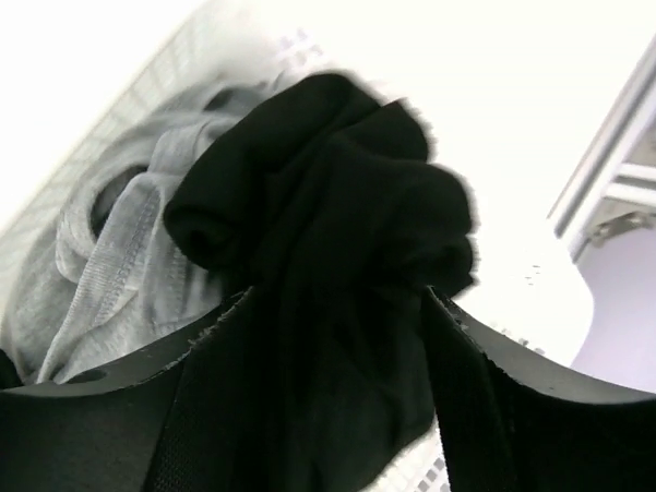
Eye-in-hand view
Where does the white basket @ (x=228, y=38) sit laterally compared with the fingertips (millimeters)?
62 millimeters left.
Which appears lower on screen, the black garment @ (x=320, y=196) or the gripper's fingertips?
The gripper's fingertips.
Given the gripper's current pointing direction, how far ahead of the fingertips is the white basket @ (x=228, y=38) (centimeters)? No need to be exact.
Around 15 centimeters.
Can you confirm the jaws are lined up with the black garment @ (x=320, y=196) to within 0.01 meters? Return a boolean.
False
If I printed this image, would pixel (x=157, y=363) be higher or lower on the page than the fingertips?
Lower.
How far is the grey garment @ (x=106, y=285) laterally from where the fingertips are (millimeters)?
72 millimeters left.
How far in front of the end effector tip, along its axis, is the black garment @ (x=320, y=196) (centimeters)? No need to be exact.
Around 2 centimeters.
